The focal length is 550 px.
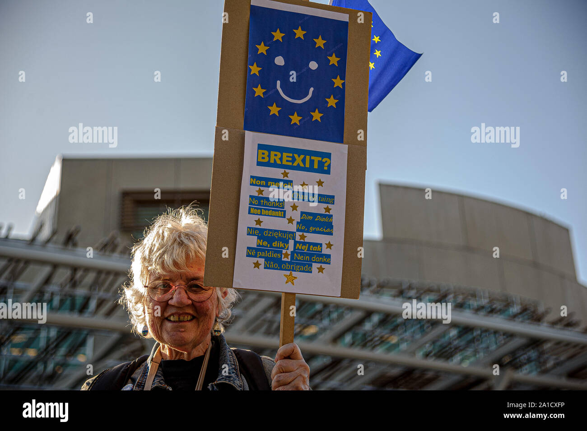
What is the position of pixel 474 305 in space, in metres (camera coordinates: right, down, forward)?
(7.10, 3.54, 21.69)

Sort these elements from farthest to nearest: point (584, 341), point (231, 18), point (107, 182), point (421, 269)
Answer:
point (421, 269), point (107, 182), point (584, 341), point (231, 18)

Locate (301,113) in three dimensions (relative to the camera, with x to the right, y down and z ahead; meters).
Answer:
(0.04, -0.47, 2.58)

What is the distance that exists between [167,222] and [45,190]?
23.1m

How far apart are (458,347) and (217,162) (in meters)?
17.5

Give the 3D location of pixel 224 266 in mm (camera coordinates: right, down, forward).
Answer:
(-297, 220, 2365)

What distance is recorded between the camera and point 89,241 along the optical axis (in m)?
20.2

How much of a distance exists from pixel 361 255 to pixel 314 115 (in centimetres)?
68

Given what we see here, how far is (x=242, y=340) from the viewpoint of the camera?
12828mm

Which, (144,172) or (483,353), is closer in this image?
(483,353)

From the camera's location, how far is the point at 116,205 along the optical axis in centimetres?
2083

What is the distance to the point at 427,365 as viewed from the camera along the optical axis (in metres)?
15.4

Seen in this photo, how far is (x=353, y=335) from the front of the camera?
59.5 ft

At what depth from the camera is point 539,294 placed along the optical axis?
26.8 meters

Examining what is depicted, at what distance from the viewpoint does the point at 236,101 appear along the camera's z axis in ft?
8.14

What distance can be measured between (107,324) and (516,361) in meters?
13.1

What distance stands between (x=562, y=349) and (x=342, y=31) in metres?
17.6

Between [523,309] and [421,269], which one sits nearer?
[523,309]

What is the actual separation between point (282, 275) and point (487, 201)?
90.1 ft

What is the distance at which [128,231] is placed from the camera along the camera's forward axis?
20.5 meters

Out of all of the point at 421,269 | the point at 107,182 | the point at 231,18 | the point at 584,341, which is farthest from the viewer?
the point at 421,269

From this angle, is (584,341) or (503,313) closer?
(584,341)

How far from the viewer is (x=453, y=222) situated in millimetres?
26875
